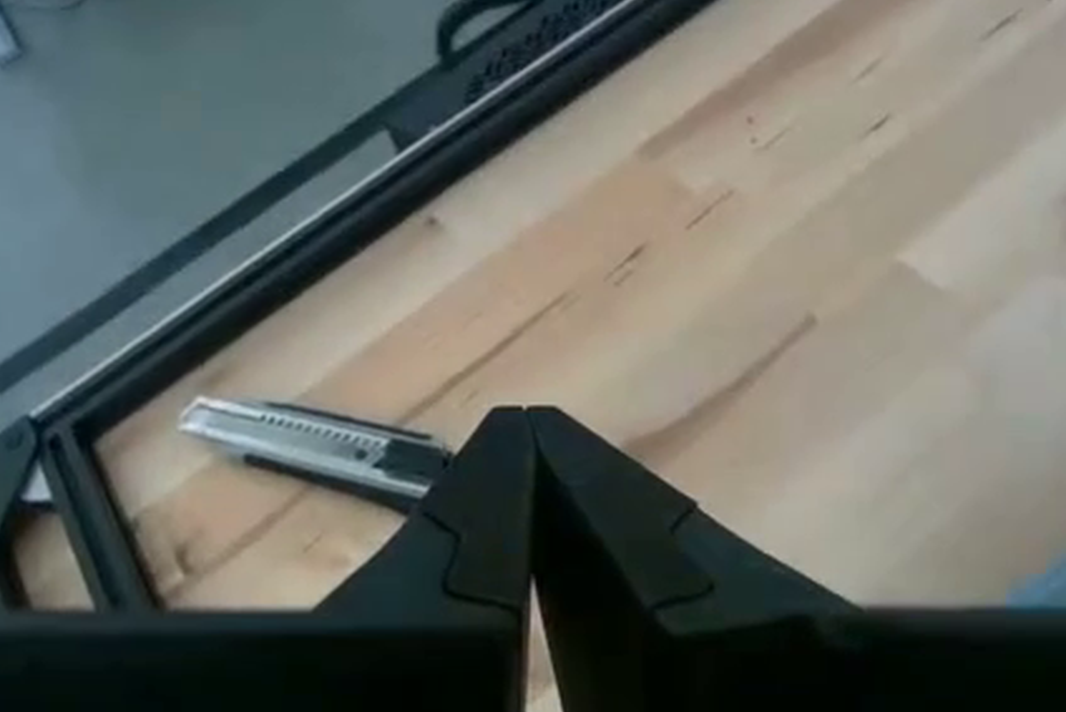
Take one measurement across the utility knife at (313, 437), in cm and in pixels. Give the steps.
Real span ≈ 2.9 cm
Edges: (302, 473), (322, 411)
Apparent span = √((322 − 302)² + (473 − 411)²) = 65 px
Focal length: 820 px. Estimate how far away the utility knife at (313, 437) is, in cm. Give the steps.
Distance from the camera = focal length × real span ÷ apparent span = 820 × 2.9 ÷ 65 = 36.6 cm
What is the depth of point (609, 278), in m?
0.391
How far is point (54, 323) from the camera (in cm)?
164.8
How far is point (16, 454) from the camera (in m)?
0.395
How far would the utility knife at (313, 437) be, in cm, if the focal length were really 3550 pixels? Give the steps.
Distance from the camera = focal length × real span ÷ apparent span = 3550 × 2.9 ÷ 65 = 158.4 cm
